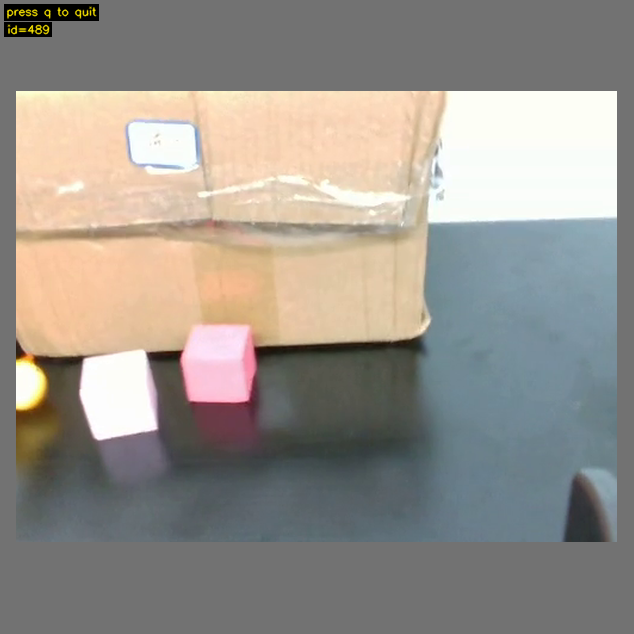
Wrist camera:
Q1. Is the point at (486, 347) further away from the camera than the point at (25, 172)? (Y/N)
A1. Y

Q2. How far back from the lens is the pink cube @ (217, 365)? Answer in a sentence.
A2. Measured from the camera, the pink cube @ (217, 365) is 17.4 in away.

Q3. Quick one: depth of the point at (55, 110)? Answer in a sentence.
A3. The point at (55, 110) appears at a camera distance of 15.5 in.

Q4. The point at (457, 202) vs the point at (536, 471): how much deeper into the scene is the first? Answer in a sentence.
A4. The additional distance from the camera to the point at (457, 202), beyond the point at (536, 471), is 10.9 in.

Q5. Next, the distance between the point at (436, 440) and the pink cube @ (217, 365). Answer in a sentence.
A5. Going straight from the point at (436, 440) to the pink cube @ (217, 365) covers 5.5 in.

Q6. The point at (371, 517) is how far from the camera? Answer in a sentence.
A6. The estimated depth of the point at (371, 517) from the camera is 14.8 in.

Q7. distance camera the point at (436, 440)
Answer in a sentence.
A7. Looking through the camera, the point at (436, 440) is about 16.6 in away.

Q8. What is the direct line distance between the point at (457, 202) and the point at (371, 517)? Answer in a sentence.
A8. As the crow flies, the point at (457, 202) to the point at (371, 517) is 15.0 in.

